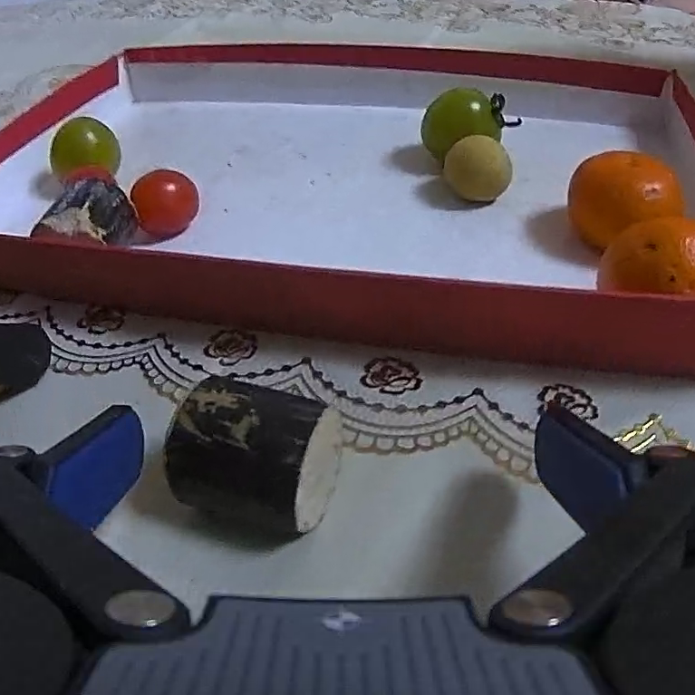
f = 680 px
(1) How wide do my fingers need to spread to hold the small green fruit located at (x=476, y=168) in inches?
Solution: Approx. 1.0 inches
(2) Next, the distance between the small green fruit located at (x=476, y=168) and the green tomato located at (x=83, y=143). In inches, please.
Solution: Approx. 6.9 inches
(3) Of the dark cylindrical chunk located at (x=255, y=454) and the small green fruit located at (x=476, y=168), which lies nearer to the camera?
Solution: The dark cylindrical chunk
